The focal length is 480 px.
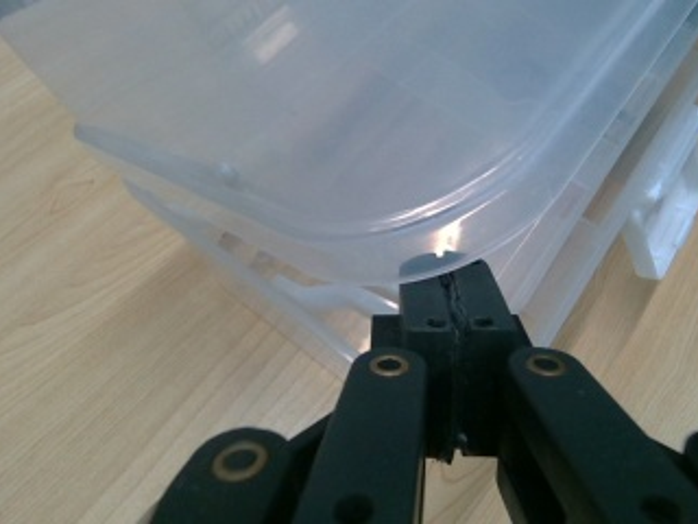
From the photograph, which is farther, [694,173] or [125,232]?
[125,232]

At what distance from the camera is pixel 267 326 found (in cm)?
27.2

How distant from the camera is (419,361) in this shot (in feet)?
0.244

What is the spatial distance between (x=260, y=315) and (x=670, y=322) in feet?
0.778

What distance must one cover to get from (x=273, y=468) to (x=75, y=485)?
237 mm

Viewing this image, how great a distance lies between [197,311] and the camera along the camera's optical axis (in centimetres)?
27.8

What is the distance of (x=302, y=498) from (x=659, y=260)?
0.756 ft

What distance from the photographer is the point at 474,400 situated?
0.081 metres

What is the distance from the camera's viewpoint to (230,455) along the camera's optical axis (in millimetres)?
60

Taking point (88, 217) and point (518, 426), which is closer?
point (518, 426)

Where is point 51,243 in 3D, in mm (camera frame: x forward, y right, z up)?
(303, -180, 11)

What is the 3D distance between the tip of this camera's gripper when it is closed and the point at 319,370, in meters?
0.160

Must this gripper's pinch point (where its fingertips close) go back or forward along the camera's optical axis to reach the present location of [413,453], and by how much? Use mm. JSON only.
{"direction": "back", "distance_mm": 57}

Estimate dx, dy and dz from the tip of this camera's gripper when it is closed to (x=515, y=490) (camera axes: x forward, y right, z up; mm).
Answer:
(-42, 6, -27)

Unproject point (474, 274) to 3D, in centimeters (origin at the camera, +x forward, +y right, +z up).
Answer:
(10.2, 2.8, -0.3)

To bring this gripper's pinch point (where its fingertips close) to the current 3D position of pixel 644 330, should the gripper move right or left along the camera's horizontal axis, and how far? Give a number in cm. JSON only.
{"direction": "right", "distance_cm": 15.0}

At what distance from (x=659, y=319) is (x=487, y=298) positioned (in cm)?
23.3

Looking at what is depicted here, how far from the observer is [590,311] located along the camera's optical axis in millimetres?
265

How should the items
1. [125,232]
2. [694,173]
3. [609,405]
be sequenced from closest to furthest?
[609,405]
[694,173]
[125,232]

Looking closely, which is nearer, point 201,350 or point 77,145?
point 201,350

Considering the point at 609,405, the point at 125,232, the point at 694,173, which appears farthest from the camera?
the point at 125,232

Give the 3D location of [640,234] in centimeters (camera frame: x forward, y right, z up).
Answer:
(20.3, 13.1, 1.2)

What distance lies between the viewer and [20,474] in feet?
0.804

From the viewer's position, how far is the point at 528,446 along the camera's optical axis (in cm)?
6.3

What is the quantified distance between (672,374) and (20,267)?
380 millimetres

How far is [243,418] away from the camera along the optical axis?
0.251 meters

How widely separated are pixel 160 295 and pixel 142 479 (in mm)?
97
